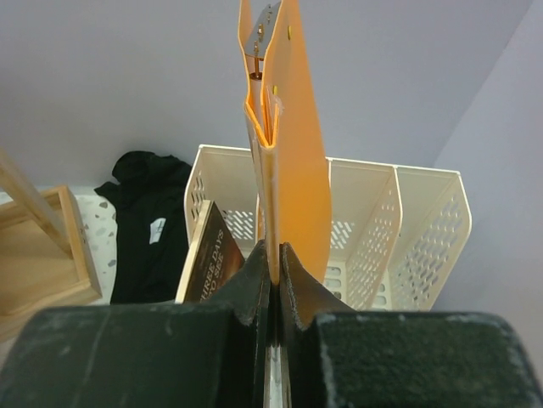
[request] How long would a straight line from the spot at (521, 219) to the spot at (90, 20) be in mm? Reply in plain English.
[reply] Around 629 mm, point to point.
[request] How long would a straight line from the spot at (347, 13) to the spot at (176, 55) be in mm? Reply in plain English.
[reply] Around 247 mm, point to point.
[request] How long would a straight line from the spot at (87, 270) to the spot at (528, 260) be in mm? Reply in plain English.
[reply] Around 643 mm, point to point.
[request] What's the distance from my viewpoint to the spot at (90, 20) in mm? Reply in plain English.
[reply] Its depth is about 445 mm.
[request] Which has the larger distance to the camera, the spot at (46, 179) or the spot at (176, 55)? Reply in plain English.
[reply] The spot at (46, 179), by depth.
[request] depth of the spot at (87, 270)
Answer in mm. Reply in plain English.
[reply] Maybe 547 mm.
